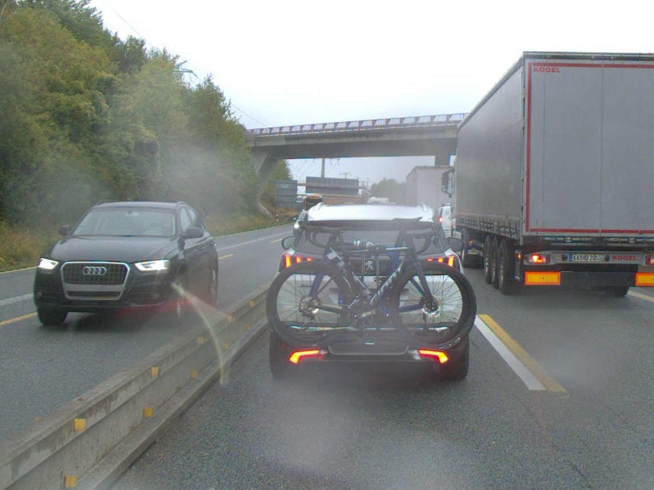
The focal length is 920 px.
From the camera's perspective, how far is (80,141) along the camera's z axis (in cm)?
4291

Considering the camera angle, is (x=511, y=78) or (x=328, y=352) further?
(x=511, y=78)

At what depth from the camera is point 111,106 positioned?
48.5m

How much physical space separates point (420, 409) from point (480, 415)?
1.50 ft

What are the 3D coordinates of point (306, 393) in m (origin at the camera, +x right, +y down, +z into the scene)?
(-0.15, 1.10, 7.24)

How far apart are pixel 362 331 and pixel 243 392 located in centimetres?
114

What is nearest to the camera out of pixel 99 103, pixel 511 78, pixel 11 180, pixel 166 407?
pixel 166 407

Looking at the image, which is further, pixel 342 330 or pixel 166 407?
pixel 342 330

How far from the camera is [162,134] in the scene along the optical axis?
56.2m

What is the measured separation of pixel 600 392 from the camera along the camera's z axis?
309 inches

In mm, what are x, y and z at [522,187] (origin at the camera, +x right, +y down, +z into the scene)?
(3136, -881, 14577)

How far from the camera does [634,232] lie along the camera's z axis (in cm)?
1429

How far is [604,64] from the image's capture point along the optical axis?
46.9 ft

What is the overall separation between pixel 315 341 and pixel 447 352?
102 centimetres

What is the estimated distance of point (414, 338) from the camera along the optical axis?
23.3 ft

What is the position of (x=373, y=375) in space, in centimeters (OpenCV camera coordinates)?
(36, 96, 711)

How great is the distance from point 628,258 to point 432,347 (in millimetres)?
8378

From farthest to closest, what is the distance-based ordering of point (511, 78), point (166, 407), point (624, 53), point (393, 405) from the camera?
point (511, 78) > point (624, 53) > point (393, 405) > point (166, 407)

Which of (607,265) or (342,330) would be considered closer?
(342,330)

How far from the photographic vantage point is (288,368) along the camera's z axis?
281 inches

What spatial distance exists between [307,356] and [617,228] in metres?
8.73

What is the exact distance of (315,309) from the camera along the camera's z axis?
23.5 feet

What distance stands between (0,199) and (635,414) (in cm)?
2829
